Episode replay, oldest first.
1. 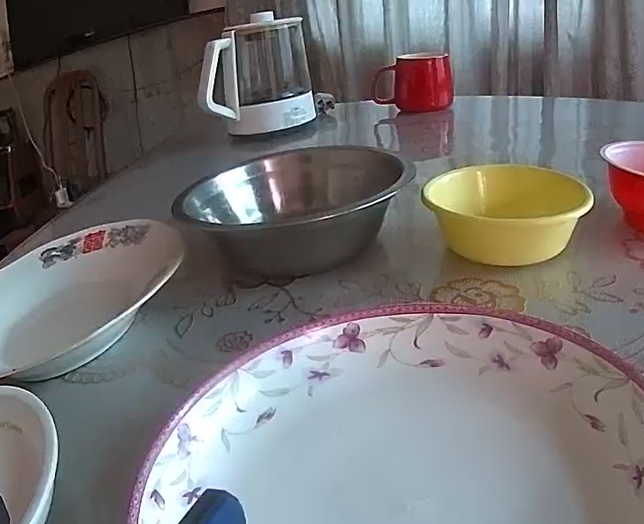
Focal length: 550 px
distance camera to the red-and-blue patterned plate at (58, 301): 38 cm
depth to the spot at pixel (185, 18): 200 cm
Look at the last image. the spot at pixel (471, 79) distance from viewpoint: 180 cm
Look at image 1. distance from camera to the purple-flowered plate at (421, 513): 18 cm
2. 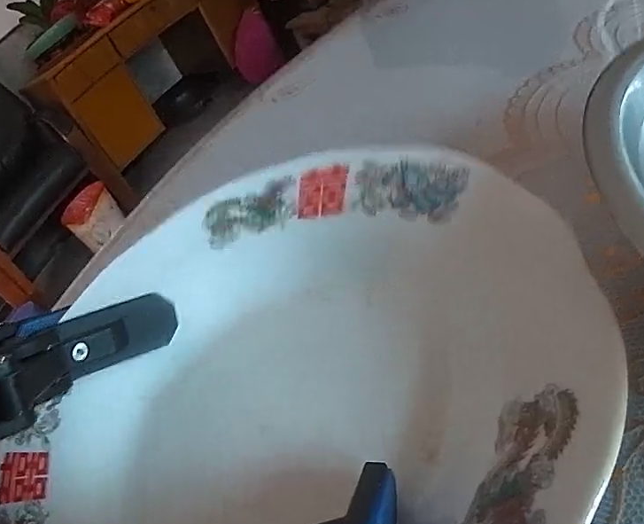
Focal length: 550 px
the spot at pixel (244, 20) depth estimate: 249 cm
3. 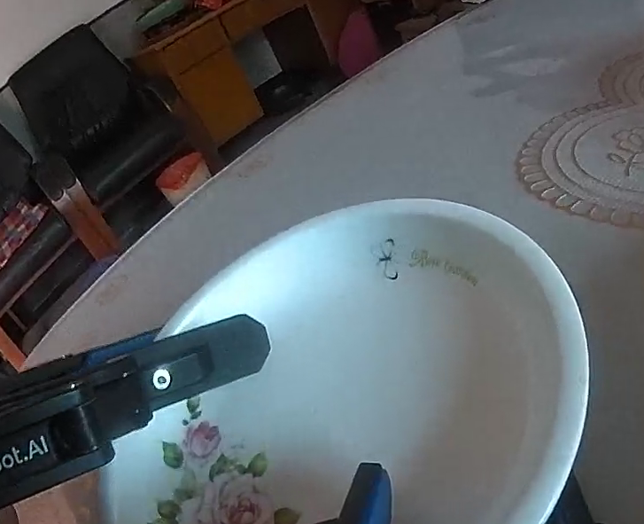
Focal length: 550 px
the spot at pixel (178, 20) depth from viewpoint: 252 cm
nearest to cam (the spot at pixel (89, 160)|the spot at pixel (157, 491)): the spot at pixel (157, 491)
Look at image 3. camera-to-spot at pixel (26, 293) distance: 242 cm
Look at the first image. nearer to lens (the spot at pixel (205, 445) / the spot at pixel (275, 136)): the spot at pixel (205, 445)
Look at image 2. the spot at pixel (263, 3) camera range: 242 cm
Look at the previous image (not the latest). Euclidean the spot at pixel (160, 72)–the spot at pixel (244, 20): 60 cm
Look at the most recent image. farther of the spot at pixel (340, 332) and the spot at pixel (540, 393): the spot at pixel (340, 332)
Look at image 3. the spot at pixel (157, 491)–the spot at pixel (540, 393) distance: 12 cm
